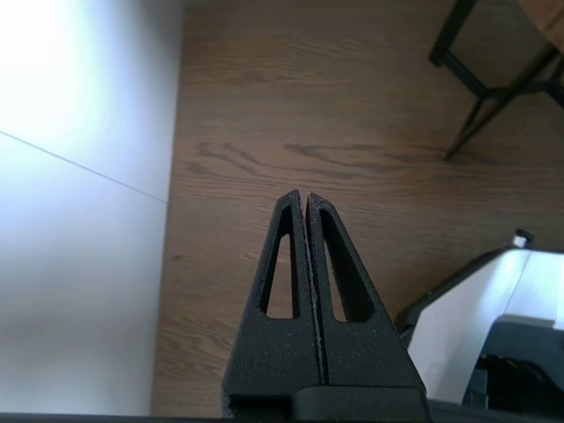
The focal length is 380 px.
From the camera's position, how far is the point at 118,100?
0.64 metres

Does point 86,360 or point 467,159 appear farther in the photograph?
point 467,159

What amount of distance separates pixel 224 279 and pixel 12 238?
1.459 ft

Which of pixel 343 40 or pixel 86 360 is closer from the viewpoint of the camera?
pixel 86 360

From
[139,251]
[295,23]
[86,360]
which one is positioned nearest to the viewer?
[86,360]

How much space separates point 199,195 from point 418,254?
47.5cm

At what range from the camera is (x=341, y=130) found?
2.703 ft

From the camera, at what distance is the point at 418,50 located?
2.733 ft

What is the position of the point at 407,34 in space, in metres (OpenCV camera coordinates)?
(0.272, -0.384, 0.842)

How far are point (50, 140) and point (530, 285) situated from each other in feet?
2.13

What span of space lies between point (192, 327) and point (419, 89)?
2.277 ft

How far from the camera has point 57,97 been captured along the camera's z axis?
1.605 feet

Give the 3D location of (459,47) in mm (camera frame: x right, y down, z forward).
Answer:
(372, -343, 813)

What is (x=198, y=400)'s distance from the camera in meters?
0.78

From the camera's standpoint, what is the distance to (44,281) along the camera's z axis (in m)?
0.48

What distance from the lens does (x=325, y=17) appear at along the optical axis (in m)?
0.88

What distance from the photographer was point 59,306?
0.50 m

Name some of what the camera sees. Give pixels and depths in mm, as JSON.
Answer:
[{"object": "dark wooden floor", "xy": [342, 106], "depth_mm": 833}]
